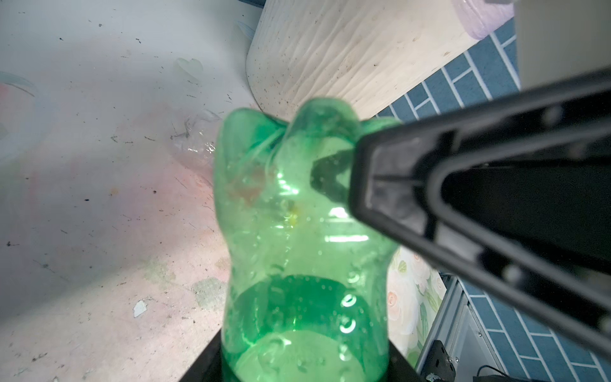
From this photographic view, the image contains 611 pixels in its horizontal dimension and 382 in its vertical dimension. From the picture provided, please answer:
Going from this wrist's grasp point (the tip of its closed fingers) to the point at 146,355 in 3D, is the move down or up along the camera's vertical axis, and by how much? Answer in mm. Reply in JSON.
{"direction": "down", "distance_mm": 68}

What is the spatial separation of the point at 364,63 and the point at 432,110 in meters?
0.350

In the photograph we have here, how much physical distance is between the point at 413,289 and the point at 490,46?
46.4 centimetres

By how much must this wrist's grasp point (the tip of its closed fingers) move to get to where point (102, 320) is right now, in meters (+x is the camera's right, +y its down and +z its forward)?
(-0.161, 0.035, 0.083)

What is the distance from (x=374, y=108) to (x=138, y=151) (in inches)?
12.03

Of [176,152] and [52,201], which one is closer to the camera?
[52,201]

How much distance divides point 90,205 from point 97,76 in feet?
0.452

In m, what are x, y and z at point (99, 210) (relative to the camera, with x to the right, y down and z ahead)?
(-0.183, 0.001, 0.198)

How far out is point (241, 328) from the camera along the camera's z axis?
2.39 inches

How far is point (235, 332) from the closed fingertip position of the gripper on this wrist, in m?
0.040

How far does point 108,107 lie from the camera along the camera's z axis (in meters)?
0.228

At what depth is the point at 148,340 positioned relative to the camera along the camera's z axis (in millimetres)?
189

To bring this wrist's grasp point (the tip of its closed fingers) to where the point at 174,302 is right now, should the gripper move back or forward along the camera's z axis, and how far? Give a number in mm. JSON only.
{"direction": "forward", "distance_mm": 114}

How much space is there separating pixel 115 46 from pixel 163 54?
1.96 inches

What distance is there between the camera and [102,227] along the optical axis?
19.5 cm

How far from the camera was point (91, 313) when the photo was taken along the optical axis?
6.88 inches

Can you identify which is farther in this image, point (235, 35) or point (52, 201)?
point (235, 35)

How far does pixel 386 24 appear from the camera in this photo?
21.1cm

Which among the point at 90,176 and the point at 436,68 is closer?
the point at 90,176

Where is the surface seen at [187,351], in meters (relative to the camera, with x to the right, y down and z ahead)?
(-0.104, 0.126, 0.203)

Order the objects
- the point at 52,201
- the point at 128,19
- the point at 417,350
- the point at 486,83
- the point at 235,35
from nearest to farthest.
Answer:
the point at 52,201 < the point at 128,19 < the point at 235,35 < the point at 417,350 < the point at 486,83

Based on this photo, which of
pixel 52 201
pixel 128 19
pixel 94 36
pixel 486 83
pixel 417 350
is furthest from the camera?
pixel 486 83

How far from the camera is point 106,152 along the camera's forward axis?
0.214 m

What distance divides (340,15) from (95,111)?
26.8cm

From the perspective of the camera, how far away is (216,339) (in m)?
0.085

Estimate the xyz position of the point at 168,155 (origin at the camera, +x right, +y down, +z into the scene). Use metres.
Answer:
(-0.149, -0.058, 0.247)

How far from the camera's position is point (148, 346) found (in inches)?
7.41
